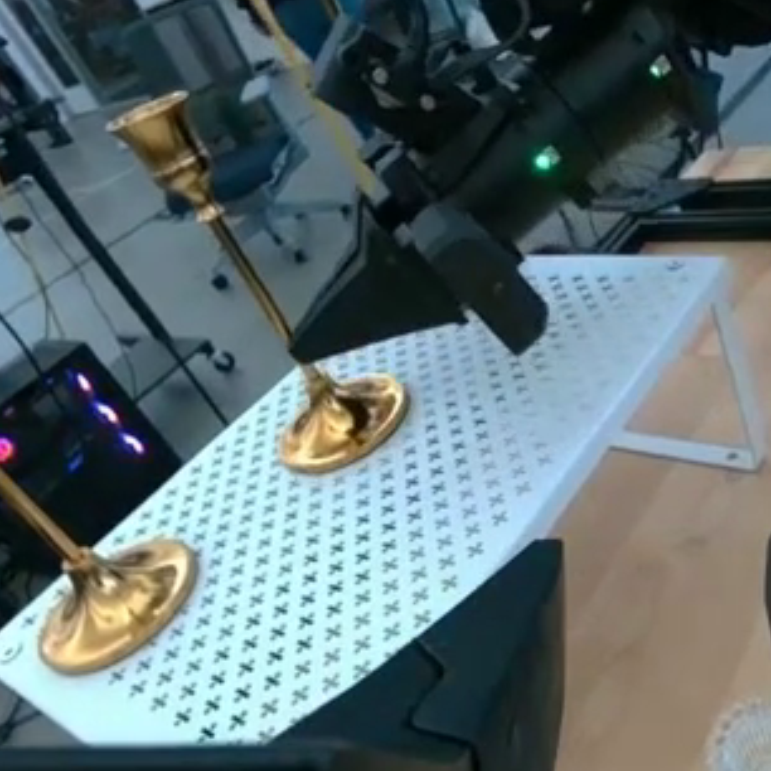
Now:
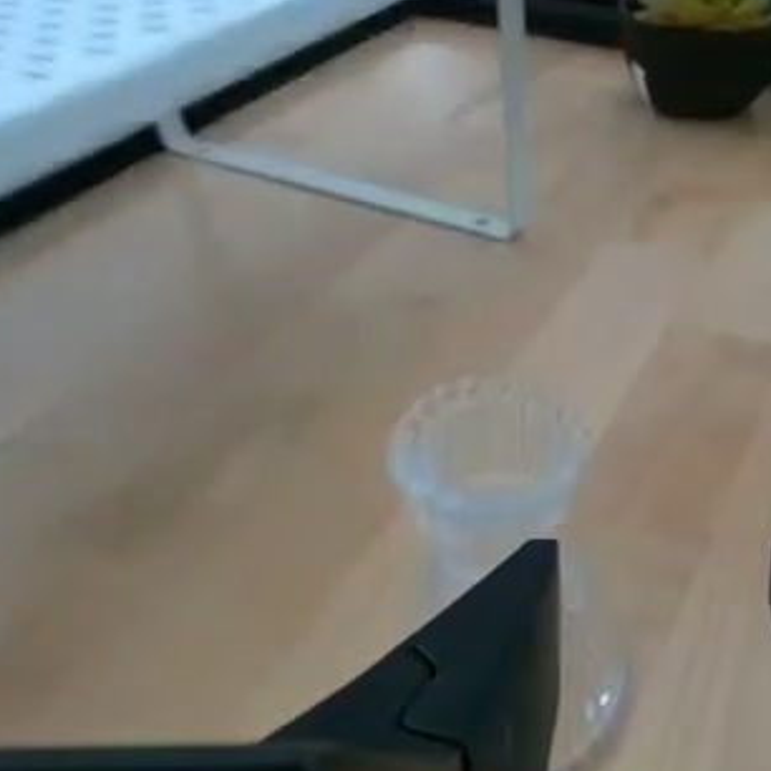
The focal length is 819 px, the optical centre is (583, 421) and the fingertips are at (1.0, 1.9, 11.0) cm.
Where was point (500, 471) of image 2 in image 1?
out of view
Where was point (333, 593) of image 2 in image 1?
out of view
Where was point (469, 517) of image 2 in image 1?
out of view
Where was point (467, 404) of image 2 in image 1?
[751, 726]
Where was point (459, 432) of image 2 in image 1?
[748, 745]
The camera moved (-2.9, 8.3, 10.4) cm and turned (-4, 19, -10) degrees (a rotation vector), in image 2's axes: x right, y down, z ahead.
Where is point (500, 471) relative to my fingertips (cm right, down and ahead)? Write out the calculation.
Match in image 1: out of view, so can't triangulate
Estimated depth ≈ 16.9 cm
Right of the camera = (x − centre x) × depth ÷ focal length = (500 − 583) × 16.9 ÷ 819 = -1.7 cm
Down from the camera = (y − centre y) × depth ÷ focal length = (471 − 421) × 16.9 ÷ 819 = 1.0 cm
From the fingertips = (right, down, depth) − fingertips = (-1.7, 1.0, 16.9) − (1.0, 1.9, 11.0) = (-2.7, -0.9, 5.9) cm
If I closed now, would that point be between the fingertips? no
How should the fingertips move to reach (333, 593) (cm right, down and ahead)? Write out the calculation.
Match in image 1: out of view, so can't triangulate
Estimated depth ≈ 23.7 cm
Right of the camera = (x − centre x) × depth ÷ focal length = (333 − 583) × 23.7 ÷ 819 = -7.2 cm
Down from the camera = (y − centre y) × depth ÷ focal length = (593 − 421) × 23.7 ÷ 819 = 5.0 cm
From the fingertips = (right, down, depth) − fingertips = (-7.2, 5.0, 23.7) − (1.0, 1.9, 11.0) = (-8.2, 3.1, 12.7) cm
If I closed now, would that point be between the fingertips? no
